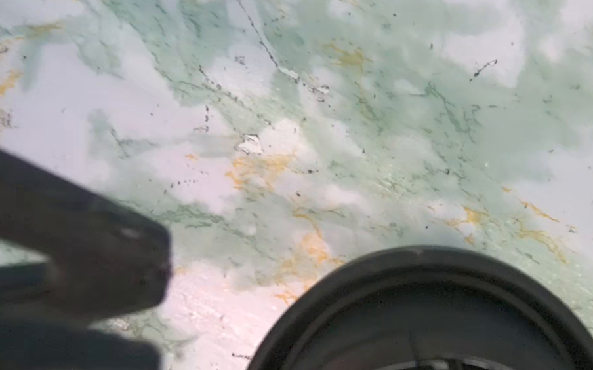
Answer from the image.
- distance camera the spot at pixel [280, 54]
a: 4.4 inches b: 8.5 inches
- b
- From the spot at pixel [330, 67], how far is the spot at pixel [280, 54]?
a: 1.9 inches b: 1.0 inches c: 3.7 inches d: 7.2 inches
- b
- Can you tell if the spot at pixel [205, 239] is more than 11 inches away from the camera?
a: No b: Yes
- a
